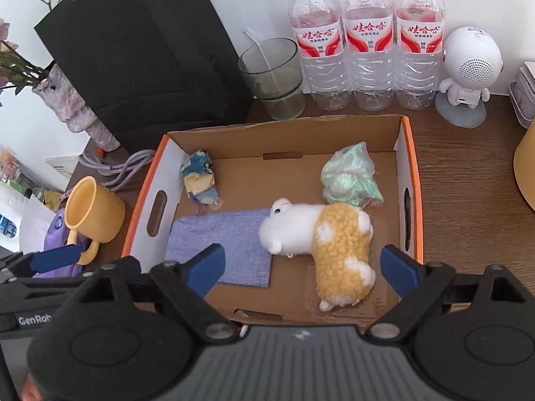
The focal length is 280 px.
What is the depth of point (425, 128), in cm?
36.9
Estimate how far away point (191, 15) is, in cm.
28.5
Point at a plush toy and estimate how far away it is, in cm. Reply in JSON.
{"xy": [345, 277], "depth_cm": 24.4}
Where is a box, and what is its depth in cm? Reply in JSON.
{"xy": [265, 162], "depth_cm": 39.3}
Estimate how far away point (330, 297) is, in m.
0.25
